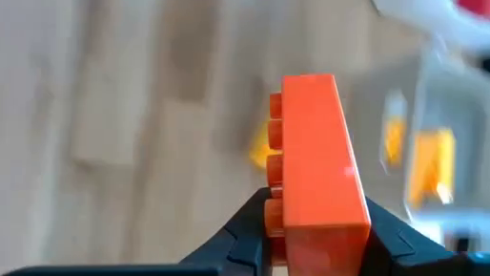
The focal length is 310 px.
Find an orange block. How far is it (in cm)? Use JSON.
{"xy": [325, 225], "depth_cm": 7.0}
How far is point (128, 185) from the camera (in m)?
0.211
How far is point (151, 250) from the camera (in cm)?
22.0
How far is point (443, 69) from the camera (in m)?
0.321
